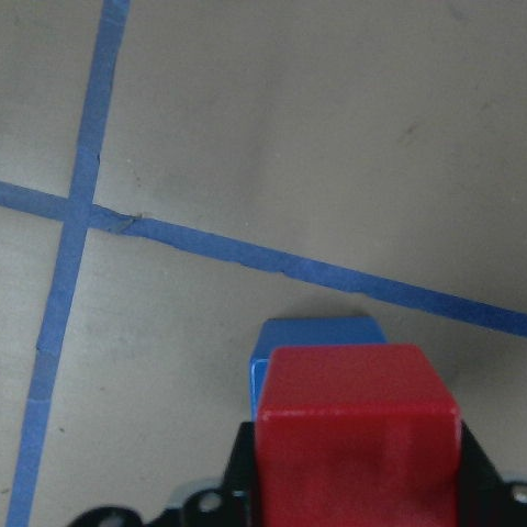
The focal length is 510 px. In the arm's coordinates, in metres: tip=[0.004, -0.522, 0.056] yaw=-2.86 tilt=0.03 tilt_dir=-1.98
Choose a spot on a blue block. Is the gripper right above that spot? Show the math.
Blue block: at (352, 329)
Spot straight below the gripper: (350, 447)
Error right in the image ≈ 0.006 m
Error up in the image ≈ 0.027 m
Image right, in the arm's axes = (cos(yaw), sin(yaw)) = (cos(-2.86), sin(-2.86)) = (-0.961, -0.278)
Image up, in the arm's axes = (-sin(yaw), cos(yaw)) = (0.278, -0.961)
Move = error right × image right + error up × image up = 0.006 × (-0.961, -0.278) + 0.027 × (0.278, -0.961) = (0.002, -0.028) m
Goal = tip + move = (0.004, -0.522) + (0.002, -0.028) = (0.006, -0.550) m
Distance to move = √(0.002² + (-0.028)²) = 0.028 m
Lined up (within 0.02 m)? 0.028 ≥ 0.02, so no
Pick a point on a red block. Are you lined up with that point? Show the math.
Red block: at (358, 428)
Spot straight below the gripper: (350, 447)
Error right in the image ≈ 0.000 m
Error up in the image ≈ 0.018 m
Image right, in the arm's axes = (cos(yaw), sin(yaw)) = (cos(-2.86), sin(-2.86)) = (-0.961, -0.278)
Image up, in the arm's axes = (-sin(yaw), cos(yaw)) = (0.278, -0.961)
Move = error right × image right + error up × image up = 0.000 × (-0.961, -0.278) + 0.018 × (0.278, -0.961) = (0.005, -0.017) m
Goal = tip + move = (0.004, -0.522) + (0.005, -0.017) = (0.009, -0.539) m
Distance to move = √(0.005² + (-0.017)²) = 0.018 m
Lined up (within 0.02 m)? 0.018 < 0.02, so yes
